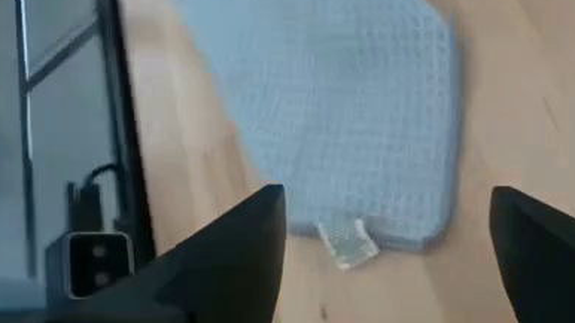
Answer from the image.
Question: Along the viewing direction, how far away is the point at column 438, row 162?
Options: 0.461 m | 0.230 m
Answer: 0.230 m

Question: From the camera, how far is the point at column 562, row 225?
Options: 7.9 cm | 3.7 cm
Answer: 7.9 cm

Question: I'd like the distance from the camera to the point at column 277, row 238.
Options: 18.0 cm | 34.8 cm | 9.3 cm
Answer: 9.3 cm

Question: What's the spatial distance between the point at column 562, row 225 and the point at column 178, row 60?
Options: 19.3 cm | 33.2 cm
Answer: 33.2 cm

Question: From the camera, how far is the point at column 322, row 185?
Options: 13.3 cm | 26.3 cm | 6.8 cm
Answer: 26.3 cm

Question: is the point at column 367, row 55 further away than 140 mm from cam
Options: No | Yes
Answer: Yes

